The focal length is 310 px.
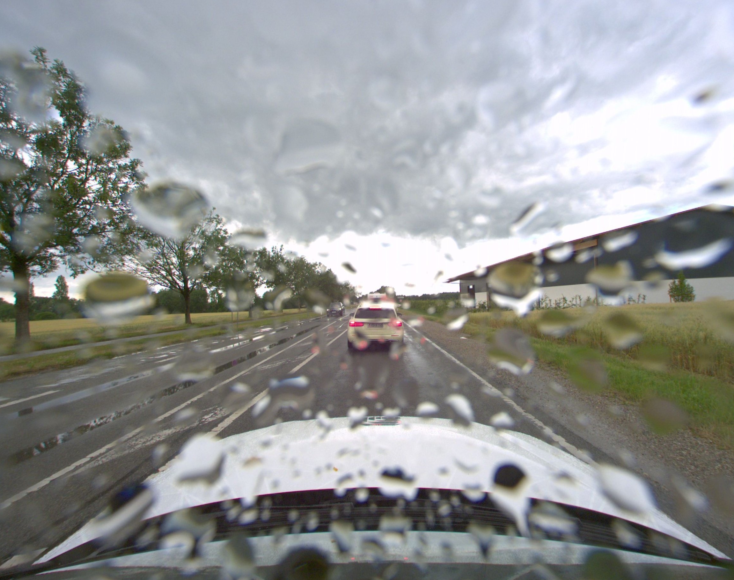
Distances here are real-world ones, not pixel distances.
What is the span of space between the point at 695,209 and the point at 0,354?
54.0 m

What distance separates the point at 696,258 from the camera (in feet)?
106

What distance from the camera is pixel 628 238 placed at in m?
32.7

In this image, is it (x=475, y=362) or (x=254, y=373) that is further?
(x=475, y=362)

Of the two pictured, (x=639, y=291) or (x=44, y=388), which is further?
(x=639, y=291)

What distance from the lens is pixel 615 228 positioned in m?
31.8

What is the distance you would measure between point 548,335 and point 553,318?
2.55 feet

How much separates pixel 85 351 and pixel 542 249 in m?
39.1

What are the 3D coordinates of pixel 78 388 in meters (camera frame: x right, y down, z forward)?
(-5.96, 2.02, 6.42)

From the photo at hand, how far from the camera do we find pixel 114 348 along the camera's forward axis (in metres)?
14.3

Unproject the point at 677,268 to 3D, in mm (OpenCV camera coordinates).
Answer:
(32876, -2191, 32411)

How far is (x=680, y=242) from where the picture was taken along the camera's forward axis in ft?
107

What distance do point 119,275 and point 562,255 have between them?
4720cm

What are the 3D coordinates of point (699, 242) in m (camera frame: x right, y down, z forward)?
(35.32, -4.97, 32.51)

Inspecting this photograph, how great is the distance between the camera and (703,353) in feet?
22.3

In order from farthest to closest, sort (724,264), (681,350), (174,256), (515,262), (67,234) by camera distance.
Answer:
(515,262)
(724,264)
(174,256)
(67,234)
(681,350)

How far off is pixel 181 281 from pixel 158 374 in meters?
25.6

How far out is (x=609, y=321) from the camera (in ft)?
34.5

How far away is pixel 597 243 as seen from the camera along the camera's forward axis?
3299 centimetres

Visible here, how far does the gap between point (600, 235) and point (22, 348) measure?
45985 millimetres

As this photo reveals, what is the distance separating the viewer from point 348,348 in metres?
9.76

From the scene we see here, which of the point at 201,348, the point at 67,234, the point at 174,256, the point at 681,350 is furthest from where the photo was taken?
the point at 174,256

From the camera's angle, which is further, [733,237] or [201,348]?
[733,237]
